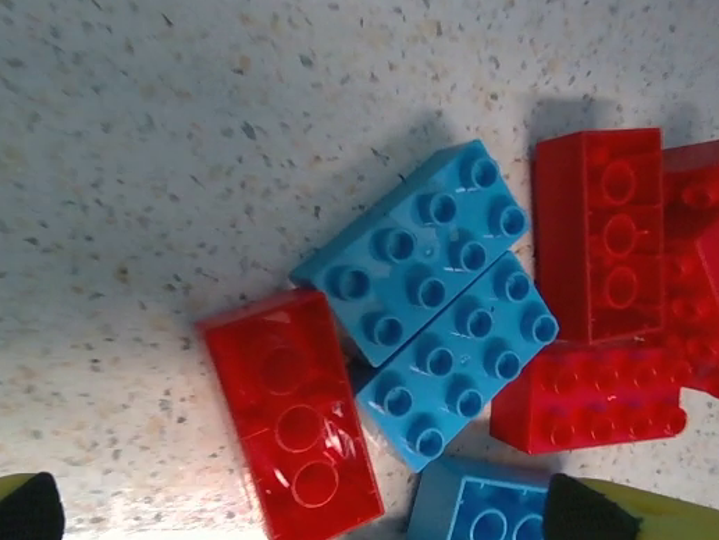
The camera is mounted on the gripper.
Would 50 mm of travel straight ahead put the fingertips further forward than the red bricks?
(1) No (2) Yes
=> (1)
which direction does the red bricks need to go to line up with the gripper, right or left as seen in the picture?
(1) right (2) left
=> (2)
